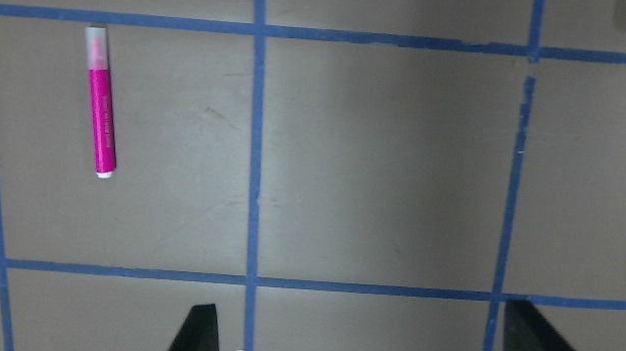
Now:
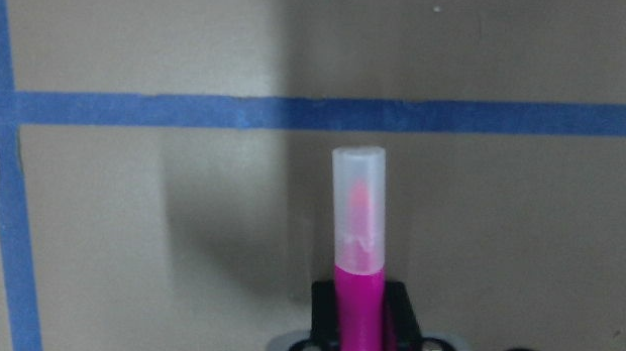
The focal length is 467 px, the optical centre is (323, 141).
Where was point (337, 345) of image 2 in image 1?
on the gripper
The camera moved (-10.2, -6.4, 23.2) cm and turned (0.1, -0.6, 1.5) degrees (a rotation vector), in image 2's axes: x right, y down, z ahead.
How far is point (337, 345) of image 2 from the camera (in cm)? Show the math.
In image 1: it moves with the camera, so can't triangulate
Estimated depth ~ 12.2 cm
